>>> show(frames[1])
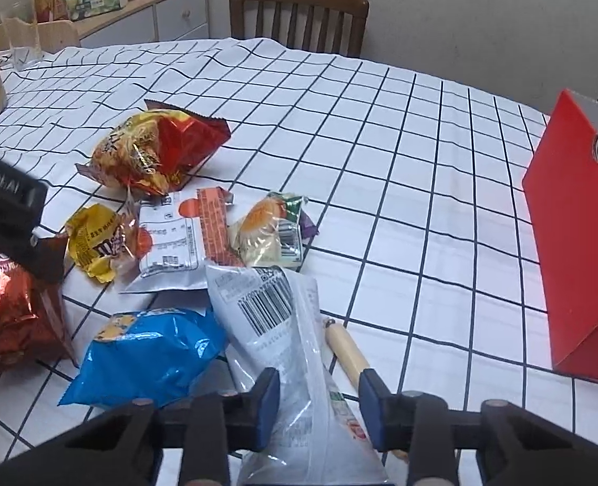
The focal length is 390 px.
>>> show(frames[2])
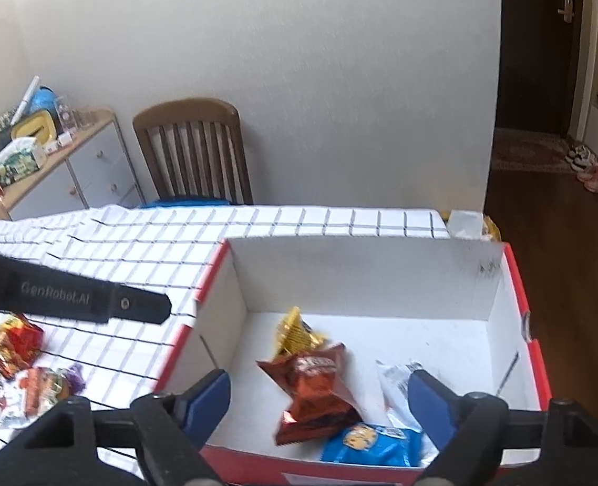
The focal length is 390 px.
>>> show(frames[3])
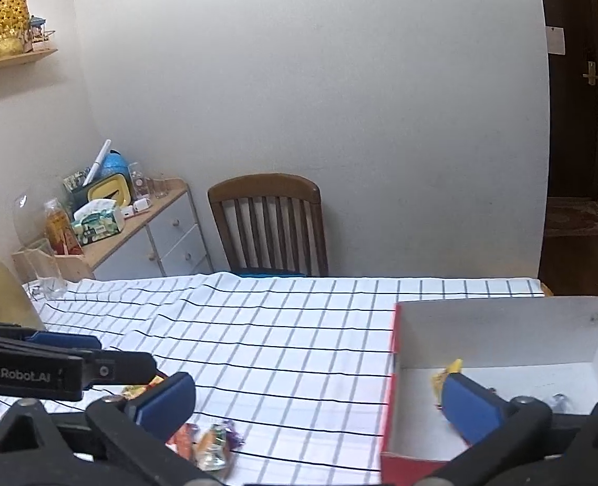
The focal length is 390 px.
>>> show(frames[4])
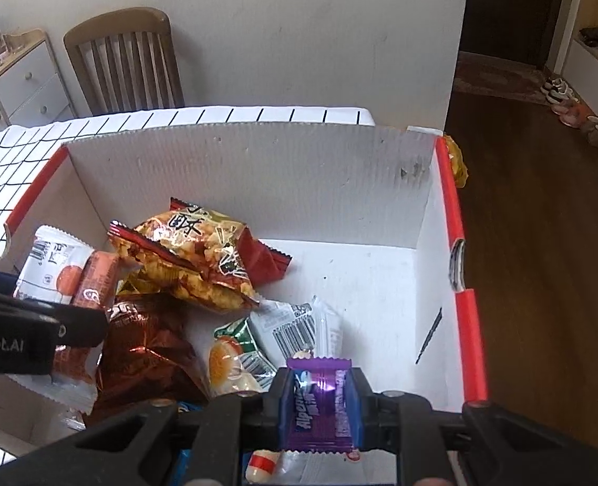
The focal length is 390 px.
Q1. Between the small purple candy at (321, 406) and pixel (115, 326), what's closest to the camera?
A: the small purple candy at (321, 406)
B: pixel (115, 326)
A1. A

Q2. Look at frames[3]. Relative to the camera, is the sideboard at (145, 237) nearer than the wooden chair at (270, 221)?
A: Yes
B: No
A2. A

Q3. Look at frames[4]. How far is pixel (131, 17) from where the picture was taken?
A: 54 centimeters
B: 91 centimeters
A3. B

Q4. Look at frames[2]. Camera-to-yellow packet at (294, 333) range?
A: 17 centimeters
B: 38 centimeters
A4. B

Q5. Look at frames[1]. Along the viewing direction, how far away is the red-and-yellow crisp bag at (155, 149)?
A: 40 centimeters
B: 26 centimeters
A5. B

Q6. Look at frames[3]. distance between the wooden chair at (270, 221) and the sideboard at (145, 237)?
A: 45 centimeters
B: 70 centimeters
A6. A

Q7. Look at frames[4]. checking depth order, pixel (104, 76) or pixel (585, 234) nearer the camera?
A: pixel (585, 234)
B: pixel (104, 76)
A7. B

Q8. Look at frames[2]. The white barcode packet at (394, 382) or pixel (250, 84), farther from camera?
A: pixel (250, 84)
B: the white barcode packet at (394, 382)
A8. A

